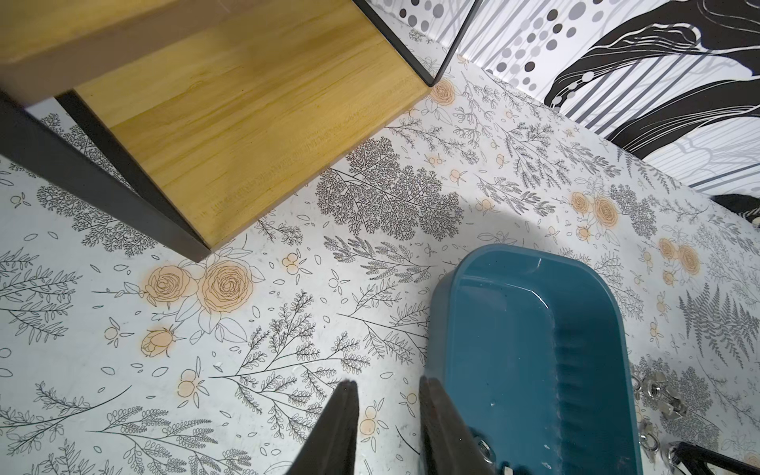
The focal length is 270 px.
in-plane offset from the gripper's centerline to the wooden shelf rack at column 246, row 123: Left 12.3 centimeters and up 6.7 centimeters
left or right from the jaws to the storage box at column 513, row 329: Right
the wooden shelf rack at column 246, row 123 forward offset from the jaw tips along the gripper's pointing direction: 19.6 centimeters
